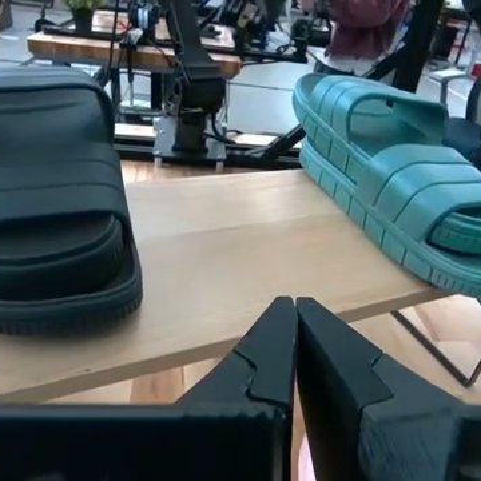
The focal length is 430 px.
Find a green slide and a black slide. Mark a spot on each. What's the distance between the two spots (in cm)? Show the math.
Green slide: pixel (409, 189), depth ≈ 29.8 cm
Black slide: pixel (43, 262), depth ≈ 20.0 cm
Gap in the image plane ≈ 20.9 cm
Depth gap = 29.8 − 20.0 = 9.8 cm
Straight-line distance = √(gap in the image plane² + depth gap²) = √(20.9² + 9.8²) = 23.1 cm
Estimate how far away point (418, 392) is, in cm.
6.1
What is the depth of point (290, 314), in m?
0.093
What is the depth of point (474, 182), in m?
0.310
